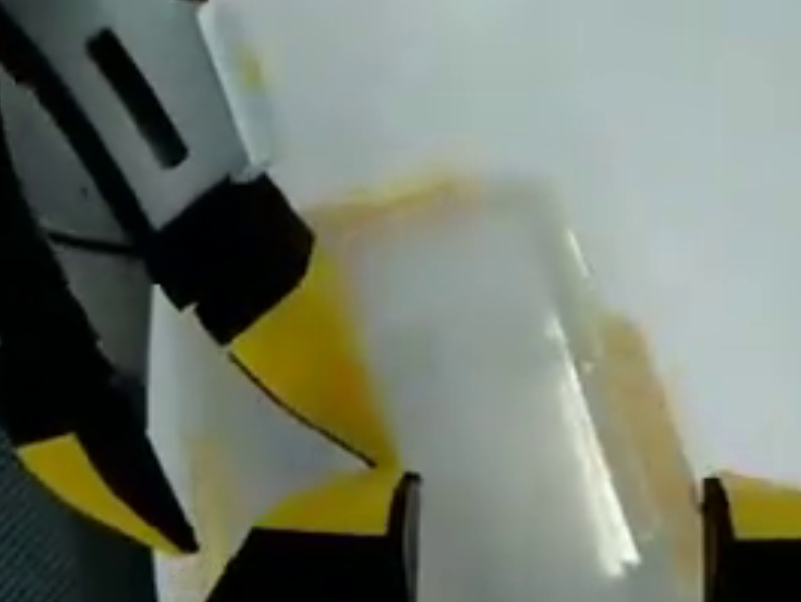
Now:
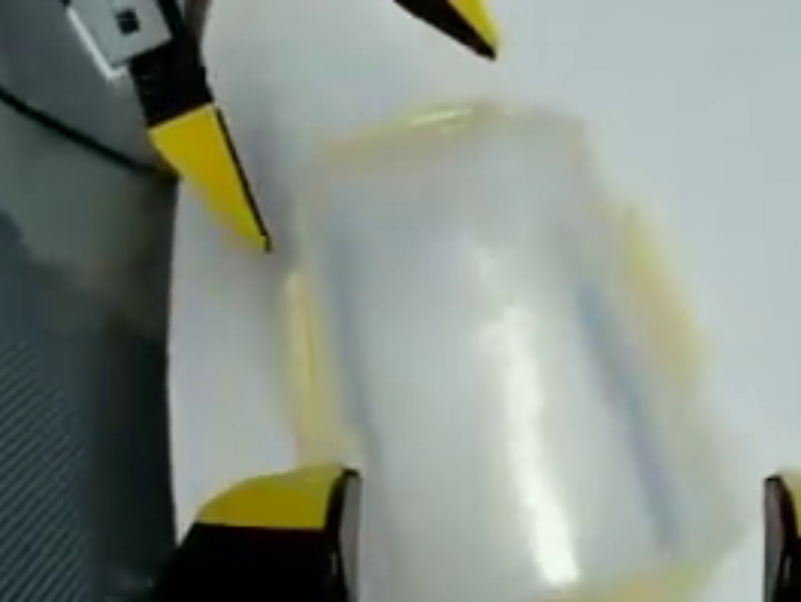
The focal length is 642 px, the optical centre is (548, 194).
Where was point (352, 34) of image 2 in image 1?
[337, 65]
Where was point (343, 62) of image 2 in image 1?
[326, 99]
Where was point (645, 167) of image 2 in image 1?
[675, 210]
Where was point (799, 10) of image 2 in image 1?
out of view
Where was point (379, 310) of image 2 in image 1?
hidden
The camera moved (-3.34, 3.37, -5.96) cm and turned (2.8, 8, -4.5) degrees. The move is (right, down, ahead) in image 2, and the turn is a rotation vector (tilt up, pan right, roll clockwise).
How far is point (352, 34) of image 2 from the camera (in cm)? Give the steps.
Same point in image 1: (337, 65)
Lens distortion: too large to triangulate
Depth: about 37.5 cm
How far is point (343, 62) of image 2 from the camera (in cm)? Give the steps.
Same point in image 1: (326, 99)
Lens distortion: too large to triangulate
Depth: about 36.0 cm
